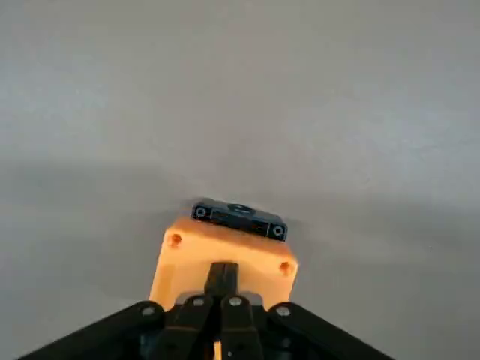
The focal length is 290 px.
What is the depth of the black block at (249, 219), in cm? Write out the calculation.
Actual span ≈ 6.9 cm
Opposite edges: (194, 206), (287, 229)
Span in the image = √((287 − 194)² + (229 − 206)²) = 96 px
Depth = focal length × actual span / span in the image = 290 × 6.9 / 96 = 20.8 cm
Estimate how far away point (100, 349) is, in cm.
8.6
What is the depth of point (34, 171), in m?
0.23
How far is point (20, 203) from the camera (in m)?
0.23
